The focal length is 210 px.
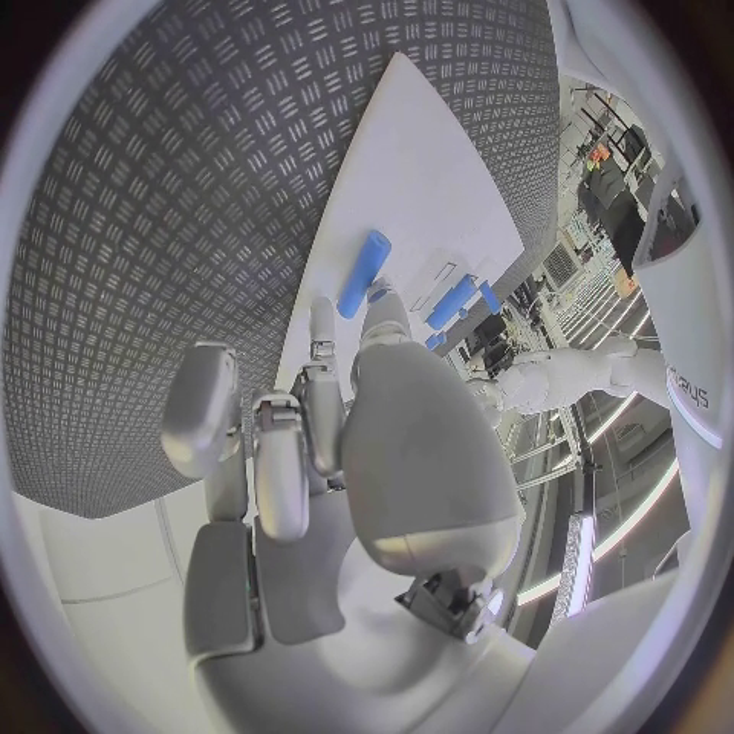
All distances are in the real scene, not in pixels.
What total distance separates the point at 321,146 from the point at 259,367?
5.33 inches

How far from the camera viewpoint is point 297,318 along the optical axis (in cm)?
13.4

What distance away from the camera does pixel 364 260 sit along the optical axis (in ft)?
0.35

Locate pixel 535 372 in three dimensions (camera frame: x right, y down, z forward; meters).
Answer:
(0.386, 0.010, 0.353)

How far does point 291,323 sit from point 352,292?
46 millimetres

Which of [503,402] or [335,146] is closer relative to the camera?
[335,146]

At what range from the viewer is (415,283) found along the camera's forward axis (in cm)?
17.6

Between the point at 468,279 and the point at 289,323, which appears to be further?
the point at 468,279

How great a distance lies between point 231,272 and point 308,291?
0.05 m

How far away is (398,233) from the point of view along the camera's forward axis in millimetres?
118

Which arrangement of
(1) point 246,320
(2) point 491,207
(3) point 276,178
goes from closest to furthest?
(3) point 276,178
(1) point 246,320
(2) point 491,207

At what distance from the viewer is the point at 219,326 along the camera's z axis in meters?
0.10

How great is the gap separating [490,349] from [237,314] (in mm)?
1965

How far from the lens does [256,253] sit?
0.08 meters

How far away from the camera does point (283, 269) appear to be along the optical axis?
0.10 m

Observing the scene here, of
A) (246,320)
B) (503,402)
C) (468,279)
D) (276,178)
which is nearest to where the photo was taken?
(276,178)

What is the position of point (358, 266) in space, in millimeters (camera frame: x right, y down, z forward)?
(-1, -45, 110)

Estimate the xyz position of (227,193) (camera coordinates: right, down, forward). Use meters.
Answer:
(-0.049, -0.051, 0.056)

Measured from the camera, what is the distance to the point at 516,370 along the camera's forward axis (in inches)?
15.28

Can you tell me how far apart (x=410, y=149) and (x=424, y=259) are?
3.36 inches

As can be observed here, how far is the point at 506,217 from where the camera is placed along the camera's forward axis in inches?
6.52

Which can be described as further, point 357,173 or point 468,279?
point 468,279

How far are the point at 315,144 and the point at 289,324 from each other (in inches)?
3.68
